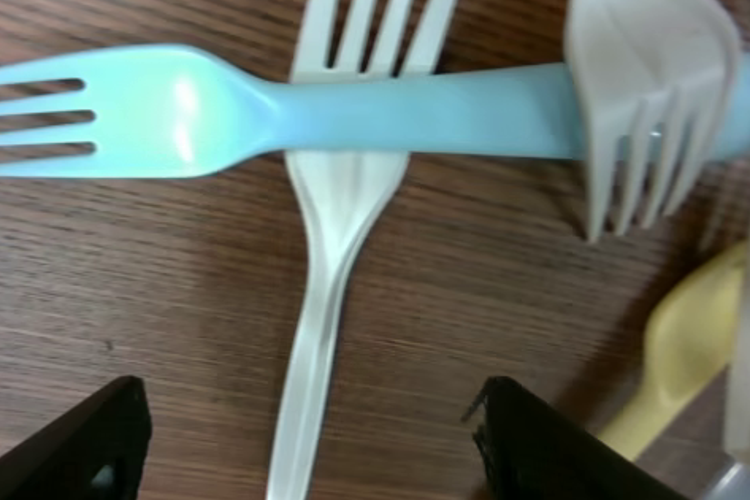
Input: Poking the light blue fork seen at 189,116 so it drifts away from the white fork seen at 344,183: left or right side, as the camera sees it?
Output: Right
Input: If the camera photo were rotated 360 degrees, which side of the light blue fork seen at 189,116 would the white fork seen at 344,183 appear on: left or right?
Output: Right
